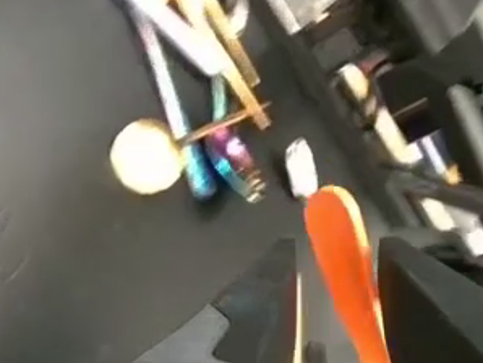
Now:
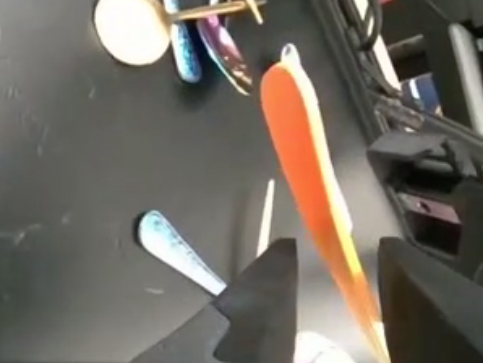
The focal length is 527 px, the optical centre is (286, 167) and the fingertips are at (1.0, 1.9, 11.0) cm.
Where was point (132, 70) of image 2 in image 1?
[150, 198]
